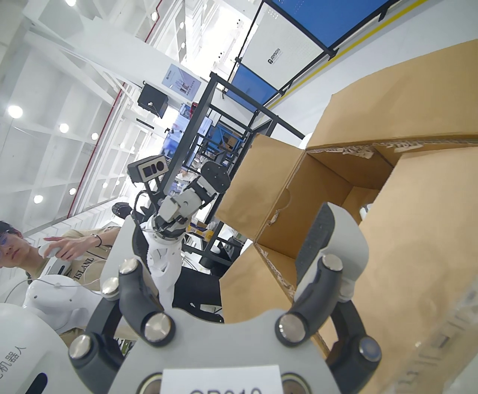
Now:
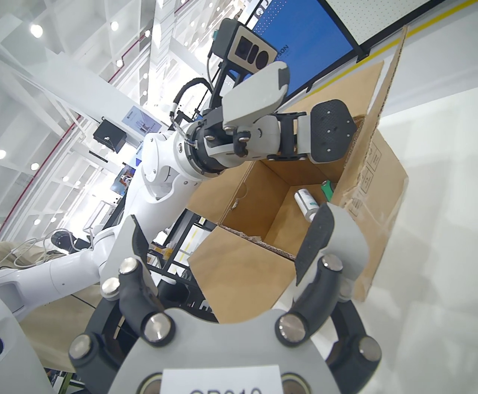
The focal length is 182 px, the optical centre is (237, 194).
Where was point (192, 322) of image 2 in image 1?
on the gripper
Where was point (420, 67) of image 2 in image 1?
out of view
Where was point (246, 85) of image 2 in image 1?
moved
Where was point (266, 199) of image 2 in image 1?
[317, 207]
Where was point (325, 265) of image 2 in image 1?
on the gripper
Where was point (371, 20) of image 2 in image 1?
out of view
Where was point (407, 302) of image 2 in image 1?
out of view
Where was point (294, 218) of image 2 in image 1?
hidden
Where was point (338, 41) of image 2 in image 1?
out of view
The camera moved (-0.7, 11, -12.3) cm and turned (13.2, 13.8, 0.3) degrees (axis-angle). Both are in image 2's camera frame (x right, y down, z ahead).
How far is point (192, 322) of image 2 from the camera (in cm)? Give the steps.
Same point in image 1: it moves with the camera, so can't triangulate
Depth ≈ 6.1 cm
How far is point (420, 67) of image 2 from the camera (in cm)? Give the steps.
Same point in image 1: out of view, so can't triangulate
Depth ≈ 117.0 cm
